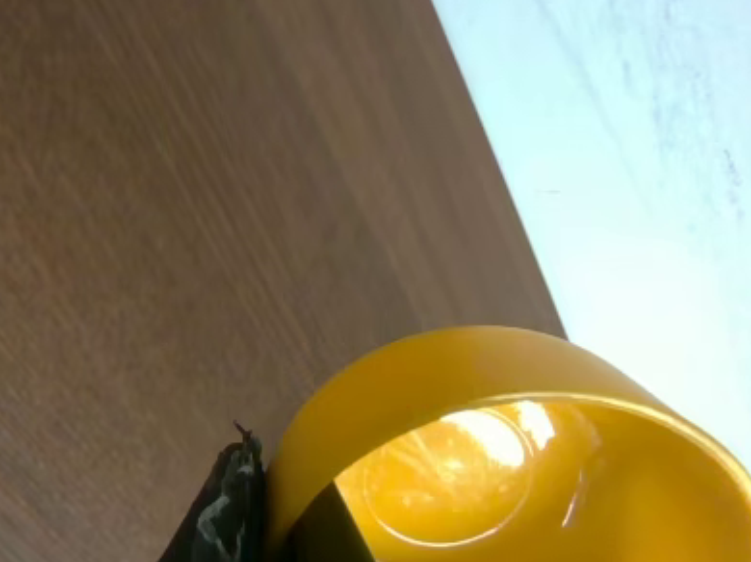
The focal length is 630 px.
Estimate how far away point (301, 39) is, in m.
0.360
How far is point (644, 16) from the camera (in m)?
0.361
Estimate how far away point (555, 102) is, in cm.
42.4
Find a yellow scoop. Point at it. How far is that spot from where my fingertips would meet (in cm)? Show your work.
Where the fingertips would meet: at (277, 480), depth ≈ 9.5 cm
Yellow scoop: at (538, 489), depth ≈ 10.4 cm
Ahead = object depth - fingertip depth = 10.4 - 9.5 = 0.9 cm
Right of the fingertips ≈ 4.3 cm
Down from the fingertips ≈ 0.5 cm
Total distance = √(ahead² + right² + down²) = √(0.9² + 4.3² + 0.5²) = 4.4 cm
